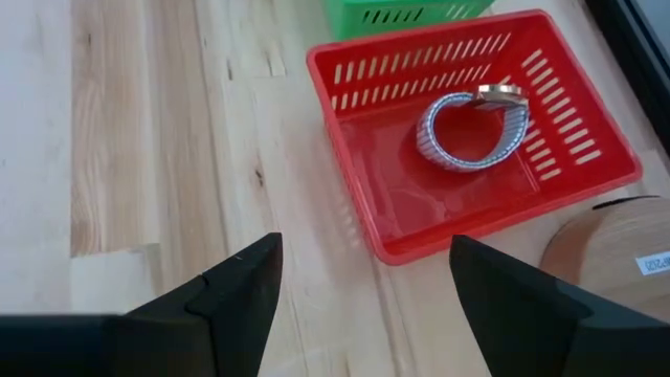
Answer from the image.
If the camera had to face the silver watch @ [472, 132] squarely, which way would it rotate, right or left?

right

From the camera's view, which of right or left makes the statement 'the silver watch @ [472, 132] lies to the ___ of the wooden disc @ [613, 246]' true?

left

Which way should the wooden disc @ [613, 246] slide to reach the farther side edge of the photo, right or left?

left

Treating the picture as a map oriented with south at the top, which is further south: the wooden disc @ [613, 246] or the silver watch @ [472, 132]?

the silver watch

